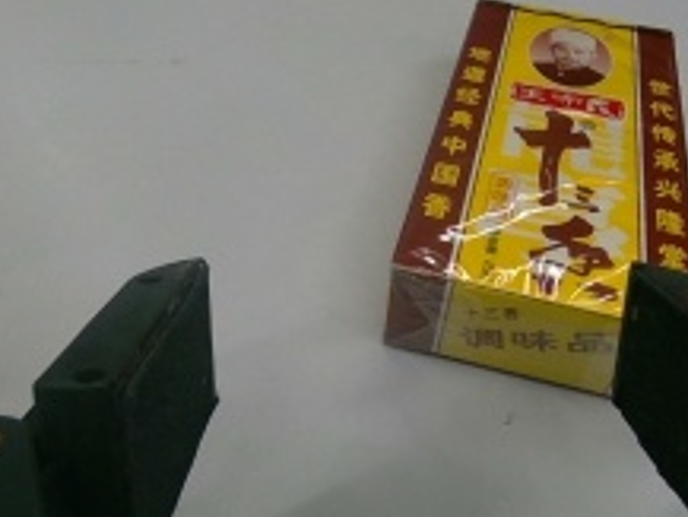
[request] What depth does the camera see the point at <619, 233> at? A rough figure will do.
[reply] Around 138 millimeters.
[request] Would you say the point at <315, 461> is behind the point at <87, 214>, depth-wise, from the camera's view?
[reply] No
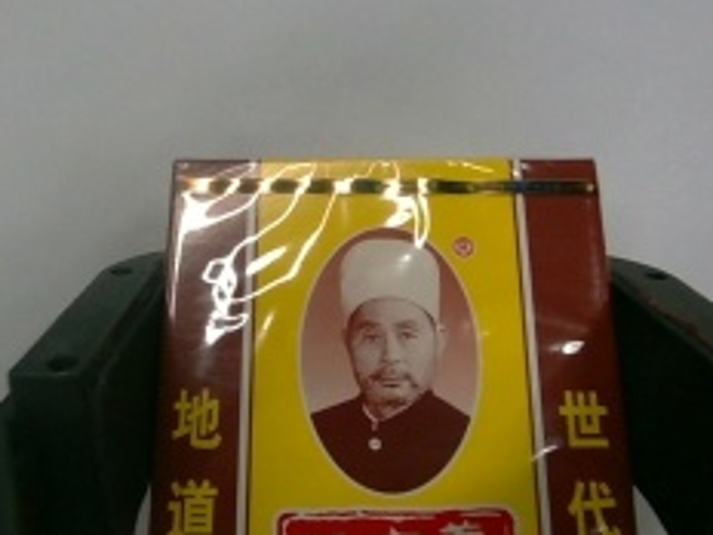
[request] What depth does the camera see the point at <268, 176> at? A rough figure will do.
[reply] Around 90 millimeters.
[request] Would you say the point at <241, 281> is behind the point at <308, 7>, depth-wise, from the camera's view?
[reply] No
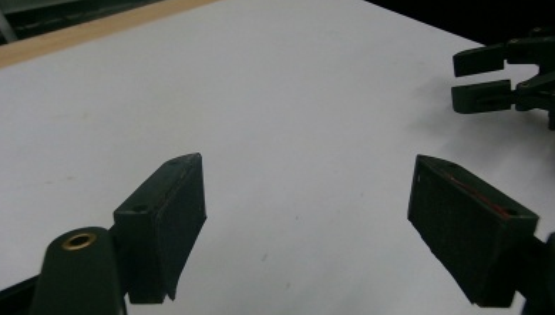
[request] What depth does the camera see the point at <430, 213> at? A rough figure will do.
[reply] Around 90 millimeters.
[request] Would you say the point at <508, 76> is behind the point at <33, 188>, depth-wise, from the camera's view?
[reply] Yes
